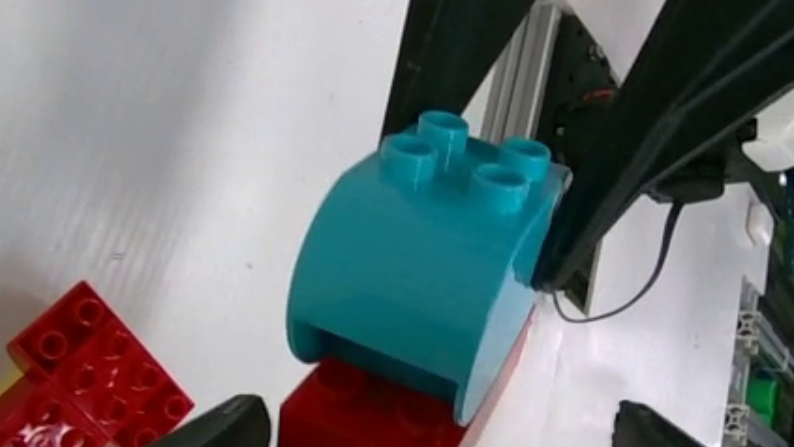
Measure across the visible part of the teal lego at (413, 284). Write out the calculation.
True span ≈ 4.6 cm
Opposite edges: (377, 374), (472, 139)
Span in the image = sqrt((472 - 377)^2 + (374 - 139)^2) = 253 px
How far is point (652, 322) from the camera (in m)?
0.69
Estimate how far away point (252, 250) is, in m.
0.34
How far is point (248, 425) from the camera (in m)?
0.14
